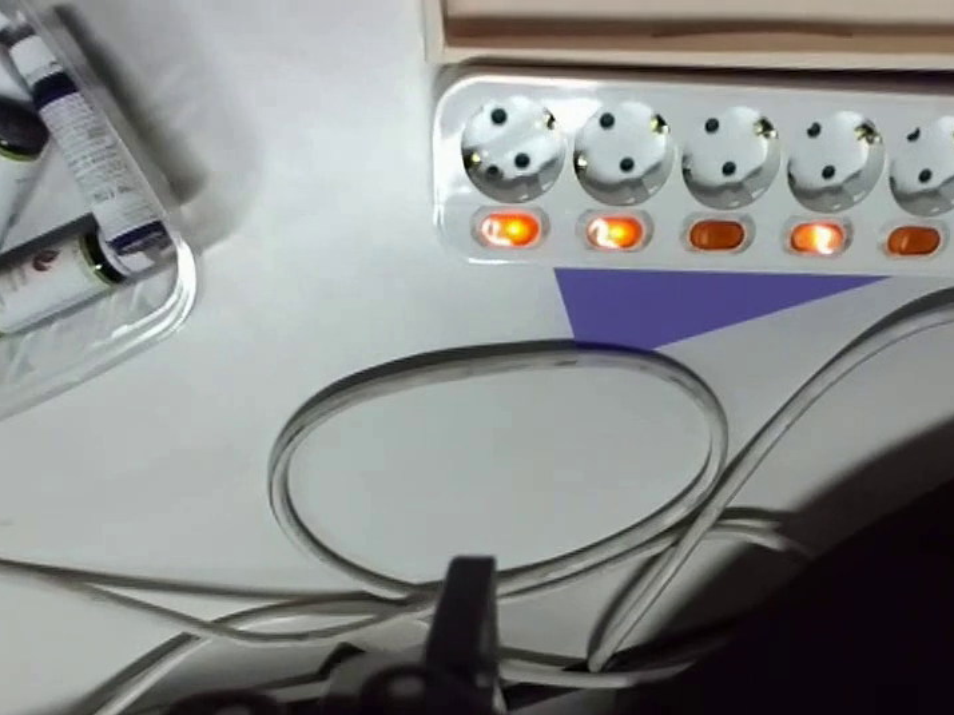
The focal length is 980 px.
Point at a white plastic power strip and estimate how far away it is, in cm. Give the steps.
Pixel: (810, 175)
Edges: (820, 271), (827, 81)
Size in the image = sqrt((827 - 820)**2 + (271 - 81)**2) = 190 px
True size ~ 7.4 cm
Depth = focal length * true size / size in the image = 980 * 7.4 / 190 = 38.2 cm
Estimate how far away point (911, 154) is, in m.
0.396
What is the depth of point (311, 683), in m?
0.543
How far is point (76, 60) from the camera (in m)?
0.355
